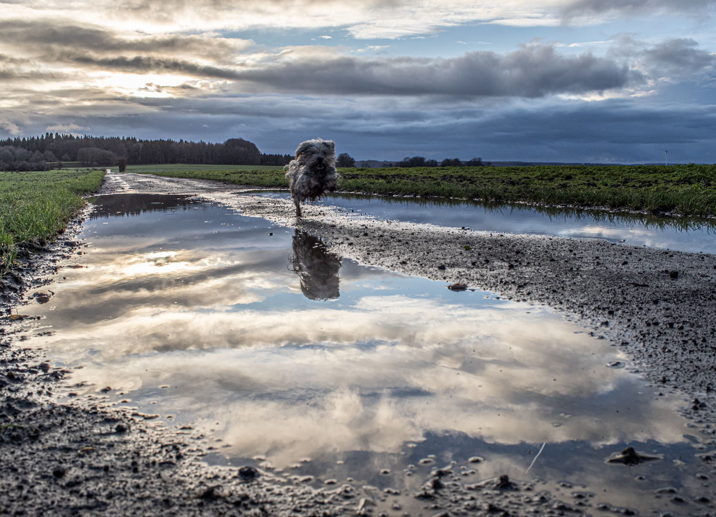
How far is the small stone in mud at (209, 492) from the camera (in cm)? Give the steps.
Endpoints: (197, 497), (221, 494)
Actual size ≈ 14.7 cm
Size in the image = sqrt((221 - 197)^2 + (497 - 494)^2) = 24 px
Focal length ≈ 450 px
Distance = focal length * actual size / size in the image = 450 * 14.7 / 24 = 275.6 cm
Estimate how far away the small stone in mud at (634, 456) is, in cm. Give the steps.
Endpoints: (605, 458), (662, 458)
Actual size ≈ 38.9 cm
Size in the image = 662 - 605 = 57 px
Distance = focal length * actual size / size in the image = 450 * 38.9 / 57 = 307.1 cm
